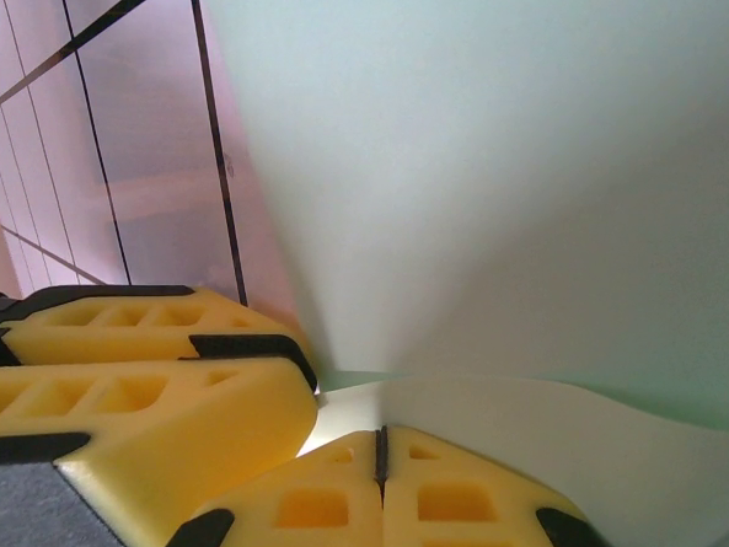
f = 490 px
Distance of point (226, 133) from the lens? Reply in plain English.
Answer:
The scene depth at point (226, 133) is 11.2 cm.
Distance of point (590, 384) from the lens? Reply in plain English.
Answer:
The scene depth at point (590, 384) is 6.1 cm.
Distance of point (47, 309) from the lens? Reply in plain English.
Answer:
The scene depth at point (47, 309) is 11.3 cm.
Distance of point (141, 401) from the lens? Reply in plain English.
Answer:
The scene depth at point (141, 401) is 8.7 cm.
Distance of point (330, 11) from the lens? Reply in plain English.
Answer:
The scene depth at point (330, 11) is 7.8 cm.
